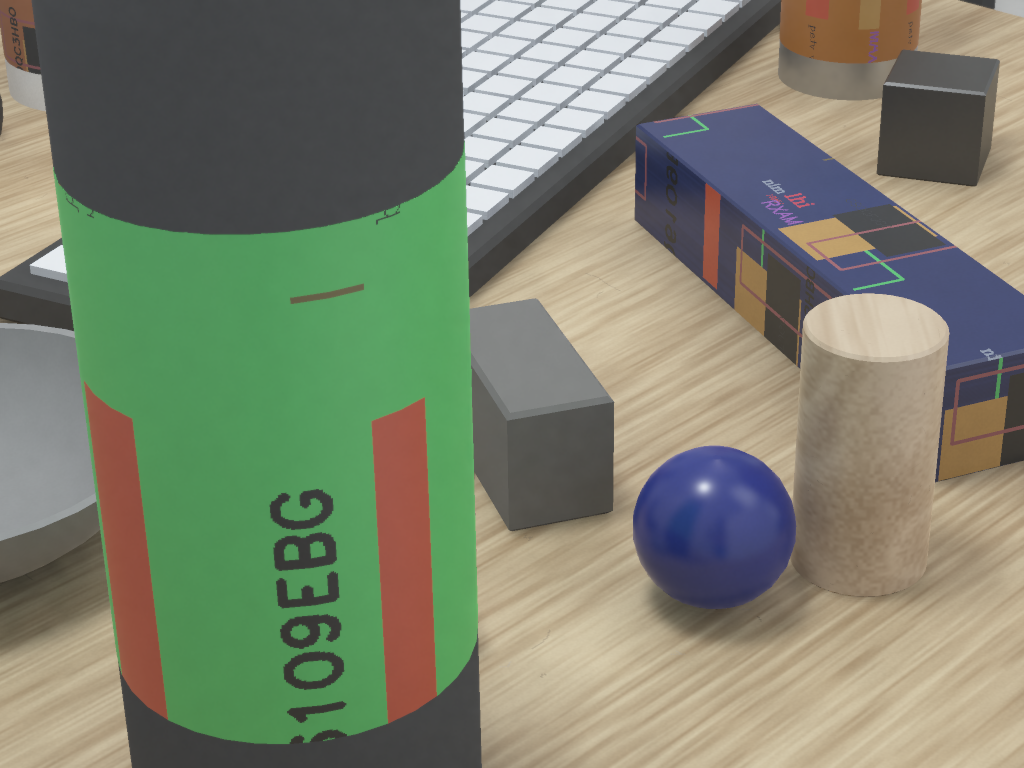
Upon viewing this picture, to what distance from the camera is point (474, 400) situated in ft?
1.846

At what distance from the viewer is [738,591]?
1.650ft

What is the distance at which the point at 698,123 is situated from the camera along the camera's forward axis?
700 millimetres

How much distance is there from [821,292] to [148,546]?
26.2cm

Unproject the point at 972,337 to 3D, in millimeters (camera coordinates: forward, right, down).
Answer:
(566, 123, -12)

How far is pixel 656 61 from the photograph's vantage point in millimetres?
807

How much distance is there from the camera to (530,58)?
2.657 ft

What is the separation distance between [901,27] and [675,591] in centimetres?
36.6

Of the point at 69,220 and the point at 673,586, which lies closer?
the point at 69,220

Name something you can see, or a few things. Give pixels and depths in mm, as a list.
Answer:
- cylinder (867, 442): 501 mm
- ball (714, 527): 496 mm

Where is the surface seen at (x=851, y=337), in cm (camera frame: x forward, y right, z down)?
(49.9, 8.0, -1.1)

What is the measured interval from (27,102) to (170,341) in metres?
0.473

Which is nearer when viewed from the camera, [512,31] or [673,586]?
[673,586]

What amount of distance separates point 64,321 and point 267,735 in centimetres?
26.6

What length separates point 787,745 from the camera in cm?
47.4

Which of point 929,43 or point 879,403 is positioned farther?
point 929,43

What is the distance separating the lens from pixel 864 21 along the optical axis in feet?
2.613

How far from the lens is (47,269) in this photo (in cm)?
65.4
